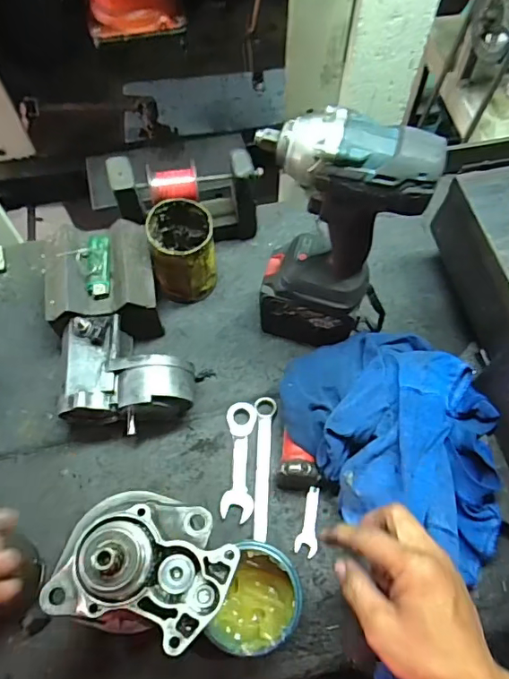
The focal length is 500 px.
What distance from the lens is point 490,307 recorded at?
544mm

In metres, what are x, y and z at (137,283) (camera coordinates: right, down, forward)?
(-0.130, -0.062, 0.570)

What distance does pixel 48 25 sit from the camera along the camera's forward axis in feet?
6.343

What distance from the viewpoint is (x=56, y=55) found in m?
1.975

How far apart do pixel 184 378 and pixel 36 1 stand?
2020 millimetres

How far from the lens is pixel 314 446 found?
1.719 feet

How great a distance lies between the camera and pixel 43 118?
1797 mm

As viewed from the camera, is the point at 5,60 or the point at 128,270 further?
the point at 5,60

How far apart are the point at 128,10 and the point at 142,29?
0.090 ft

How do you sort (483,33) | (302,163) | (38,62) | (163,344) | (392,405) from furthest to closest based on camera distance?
(38,62)
(483,33)
(163,344)
(392,405)
(302,163)

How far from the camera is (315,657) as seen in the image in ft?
1.581

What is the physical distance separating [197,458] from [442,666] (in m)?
0.328

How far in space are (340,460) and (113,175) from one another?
38.9 cm

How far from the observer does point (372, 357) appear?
54.2 centimetres

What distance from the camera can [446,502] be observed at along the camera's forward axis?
491 mm

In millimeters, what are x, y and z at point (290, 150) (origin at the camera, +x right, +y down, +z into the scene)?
(29, -150, 402)

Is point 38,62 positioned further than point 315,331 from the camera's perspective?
Yes

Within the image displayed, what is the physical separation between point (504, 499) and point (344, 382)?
0.208 m

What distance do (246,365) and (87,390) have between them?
0.189m

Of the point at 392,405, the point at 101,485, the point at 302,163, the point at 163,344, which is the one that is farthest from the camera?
the point at 163,344

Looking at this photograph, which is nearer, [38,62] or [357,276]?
[357,276]

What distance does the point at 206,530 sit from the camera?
412 mm

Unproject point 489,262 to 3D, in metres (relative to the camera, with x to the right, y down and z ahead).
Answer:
(0.251, -0.082, 0.528)
